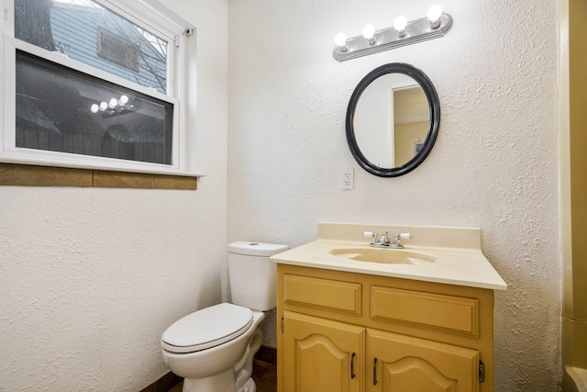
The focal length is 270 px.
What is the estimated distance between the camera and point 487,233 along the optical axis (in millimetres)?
1315

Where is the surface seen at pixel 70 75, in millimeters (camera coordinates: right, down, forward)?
(-1000, -538, 1220)

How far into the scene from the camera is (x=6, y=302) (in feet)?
3.18

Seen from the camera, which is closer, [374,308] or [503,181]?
[374,308]

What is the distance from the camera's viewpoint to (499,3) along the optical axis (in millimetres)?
1296

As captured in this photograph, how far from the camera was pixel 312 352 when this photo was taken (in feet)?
3.68

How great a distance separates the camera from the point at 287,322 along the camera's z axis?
118 centimetres

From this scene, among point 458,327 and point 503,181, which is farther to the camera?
point 503,181

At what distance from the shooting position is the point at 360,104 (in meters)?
1.58

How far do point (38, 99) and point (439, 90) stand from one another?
183 centimetres

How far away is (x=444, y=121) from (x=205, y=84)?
1478 mm

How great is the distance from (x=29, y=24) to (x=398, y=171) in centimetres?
178

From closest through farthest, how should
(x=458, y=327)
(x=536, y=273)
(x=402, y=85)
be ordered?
(x=458, y=327) < (x=536, y=273) < (x=402, y=85)

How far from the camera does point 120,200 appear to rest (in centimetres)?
132

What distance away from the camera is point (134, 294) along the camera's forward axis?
1367mm

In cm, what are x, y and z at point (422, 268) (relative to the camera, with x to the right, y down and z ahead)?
(48, 27, 102)

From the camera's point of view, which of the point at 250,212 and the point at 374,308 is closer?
the point at 374,308

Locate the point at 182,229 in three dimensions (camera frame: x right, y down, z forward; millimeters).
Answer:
(-669, 200, 1649)

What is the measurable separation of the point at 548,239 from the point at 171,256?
1878 millimetres

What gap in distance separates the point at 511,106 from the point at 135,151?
6.29 feet

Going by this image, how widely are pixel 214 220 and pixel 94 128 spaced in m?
0.87

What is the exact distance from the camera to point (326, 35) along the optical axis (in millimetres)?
1684

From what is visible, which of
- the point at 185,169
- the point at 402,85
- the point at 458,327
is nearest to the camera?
the point at 458,327
